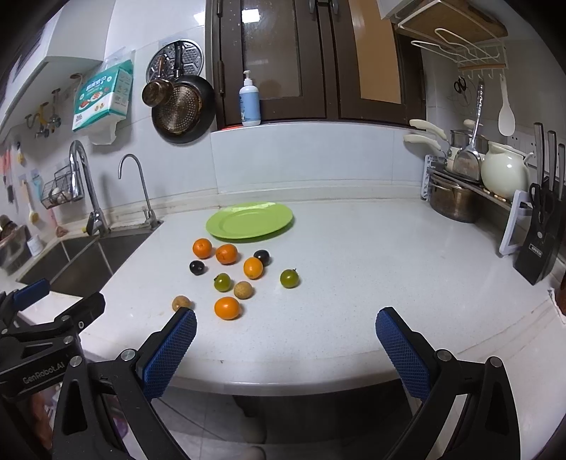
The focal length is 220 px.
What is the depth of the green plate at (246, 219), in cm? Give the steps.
Physical size ~ 21.4 cm
Edge pixels: (206, 225), (292, 214)
Size in the image = sqrt((292 - 206)**2 + (225 - 214)**2) = 87 px
Depth = focal length * physical size / size in the image = 220 * 21.4 / 87 = 54.1 cm
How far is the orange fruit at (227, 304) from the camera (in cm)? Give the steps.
Physical size ~ 3.1 cm
Edge pixels: (227, 296), (227, 320)
Size in the image = 320 - 296 = 24 px
Depth = focal length * physical size / size in the image = 220 * 3.1 / 24 = 28.4 cm
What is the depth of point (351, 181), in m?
0.654
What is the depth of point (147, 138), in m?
0.551
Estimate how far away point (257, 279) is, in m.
0.346
